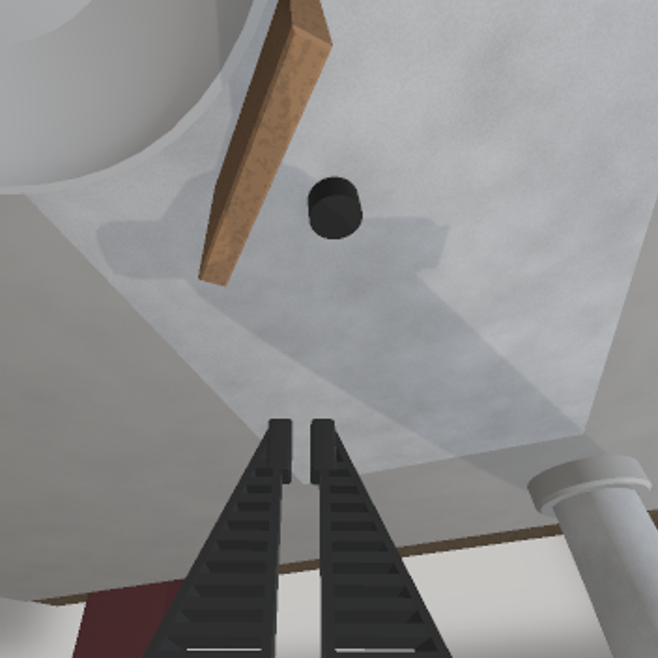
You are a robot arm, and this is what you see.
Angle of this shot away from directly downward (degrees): 51
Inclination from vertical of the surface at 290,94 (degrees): 90
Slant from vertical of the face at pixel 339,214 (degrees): 90
